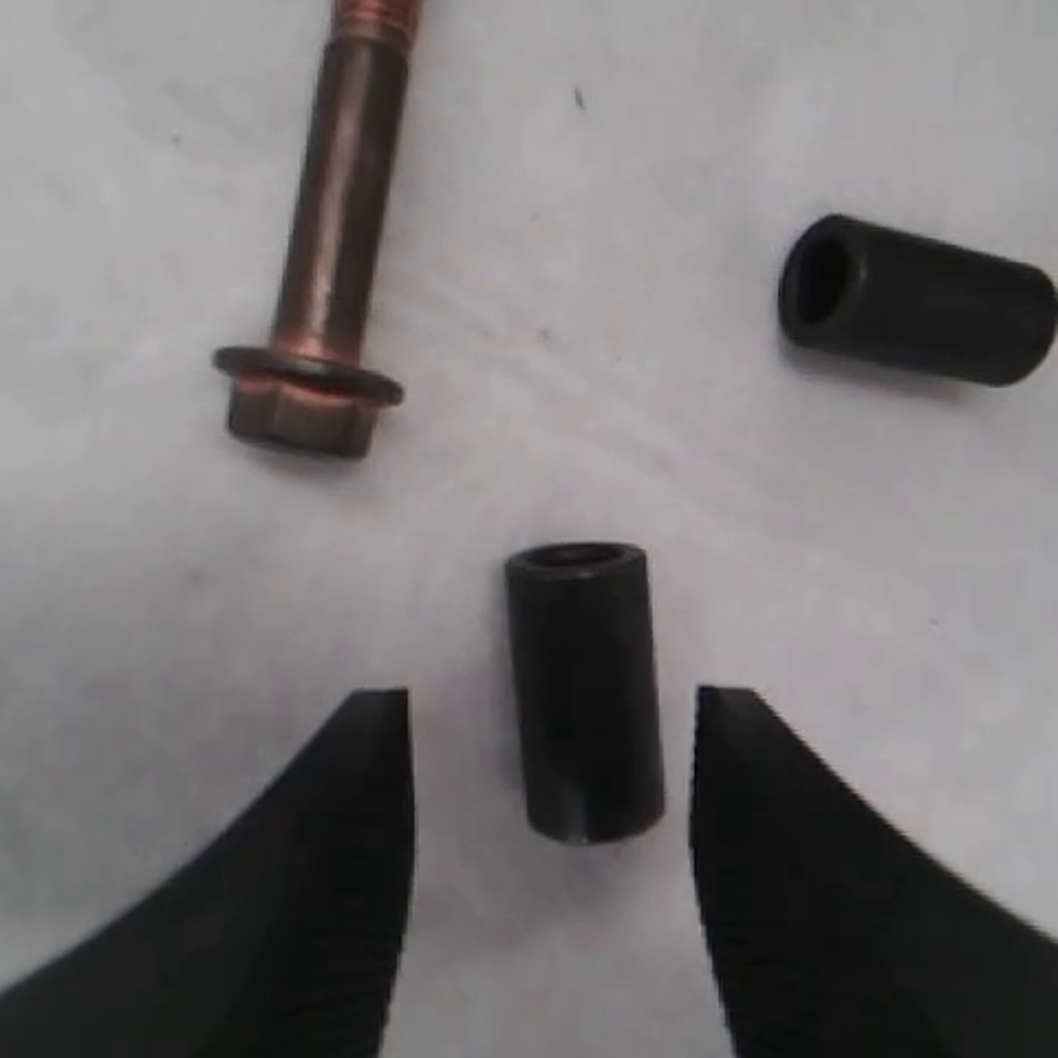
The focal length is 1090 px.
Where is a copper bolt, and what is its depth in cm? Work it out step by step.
Location: (303, 391)
Endpoints: (305, 451), (325, 52)
Size in the image = √((325 - 305)² + (451 - 52)²) = 400 px
Actual size ≈ 4.7 cm
Distance from the camera = focal length × actual size / size in the image = 1090 × 4.7 / 400 = 12.8 cm
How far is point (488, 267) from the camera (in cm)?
14.6
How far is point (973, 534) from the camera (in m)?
0.18
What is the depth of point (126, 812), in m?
0.14
